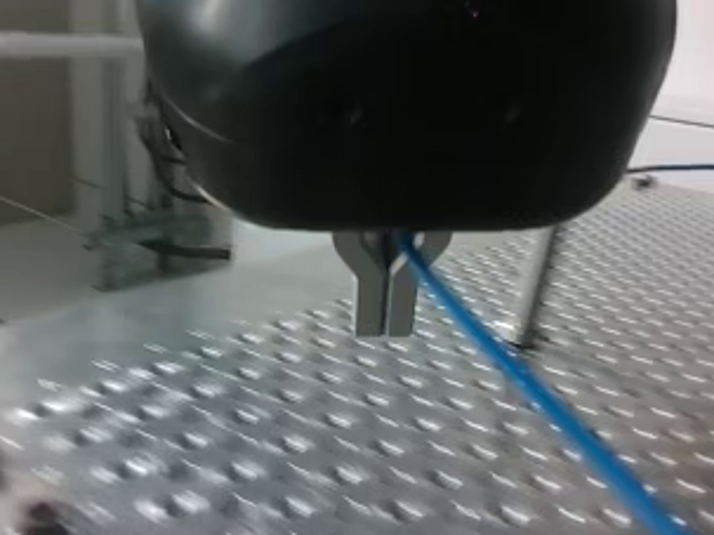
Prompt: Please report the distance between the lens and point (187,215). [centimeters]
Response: 215.5 cm

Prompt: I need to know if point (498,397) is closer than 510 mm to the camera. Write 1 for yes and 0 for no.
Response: 1

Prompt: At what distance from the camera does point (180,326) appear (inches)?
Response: 10.6 in

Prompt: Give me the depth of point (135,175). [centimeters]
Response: 204.0 cm

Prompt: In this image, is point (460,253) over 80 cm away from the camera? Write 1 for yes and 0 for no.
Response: 0

